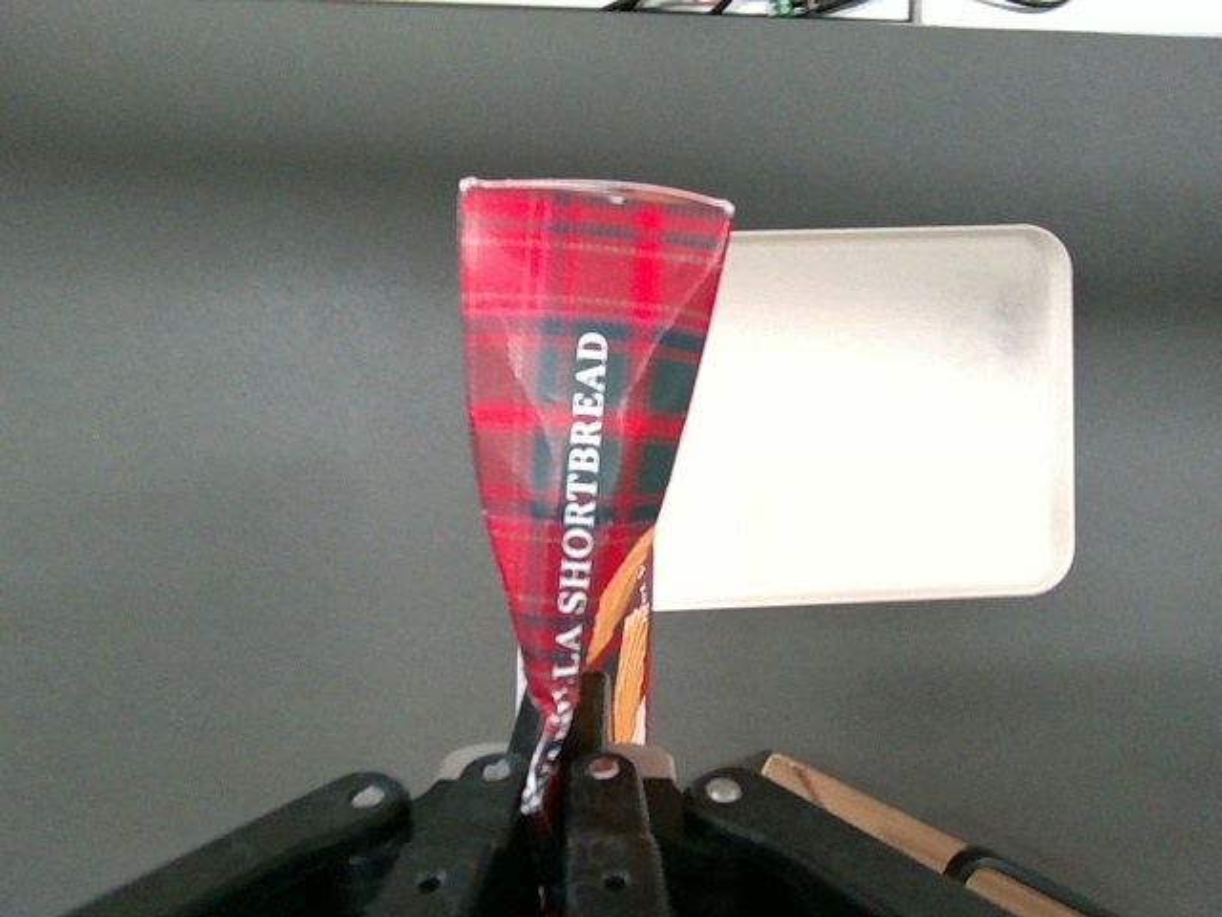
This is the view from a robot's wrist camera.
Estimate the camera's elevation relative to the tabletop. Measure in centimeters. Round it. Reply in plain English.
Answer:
The camera is at 53 cm.
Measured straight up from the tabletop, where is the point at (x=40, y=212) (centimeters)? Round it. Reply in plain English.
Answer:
It's 0 cm up.
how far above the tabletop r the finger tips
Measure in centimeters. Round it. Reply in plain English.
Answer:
I'd estimate 37 cm.
